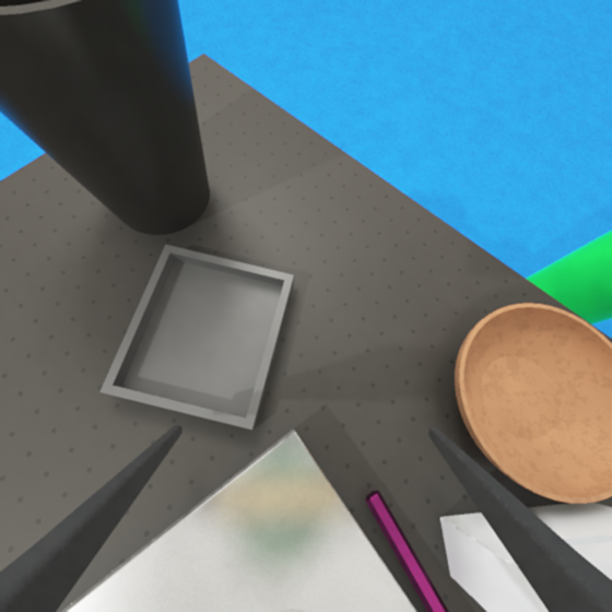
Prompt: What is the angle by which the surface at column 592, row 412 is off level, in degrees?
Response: 34

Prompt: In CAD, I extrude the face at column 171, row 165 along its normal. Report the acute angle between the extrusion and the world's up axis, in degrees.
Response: 84

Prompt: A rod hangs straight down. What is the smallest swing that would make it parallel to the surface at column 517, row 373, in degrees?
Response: 90

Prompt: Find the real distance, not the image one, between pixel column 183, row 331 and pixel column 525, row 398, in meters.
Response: 0.176

